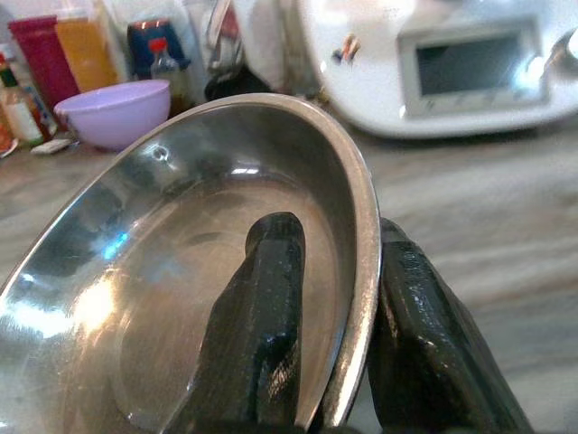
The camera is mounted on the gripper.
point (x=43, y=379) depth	14 centimetres
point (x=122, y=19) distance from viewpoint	54 centimetres
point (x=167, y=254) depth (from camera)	17 centimetres
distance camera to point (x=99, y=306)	17 centimetres
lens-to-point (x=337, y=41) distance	34 centimetres
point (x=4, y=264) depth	26 centimetres
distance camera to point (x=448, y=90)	32 centimetres
